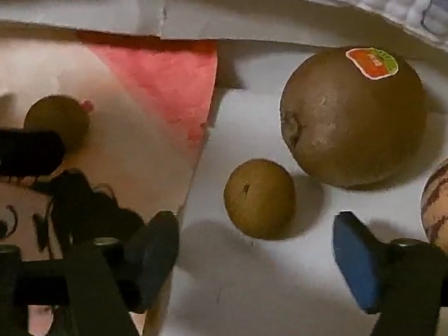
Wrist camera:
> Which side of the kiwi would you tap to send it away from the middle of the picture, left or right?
left
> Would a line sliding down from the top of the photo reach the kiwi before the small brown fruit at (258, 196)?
yes
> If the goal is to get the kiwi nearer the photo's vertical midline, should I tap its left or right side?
right
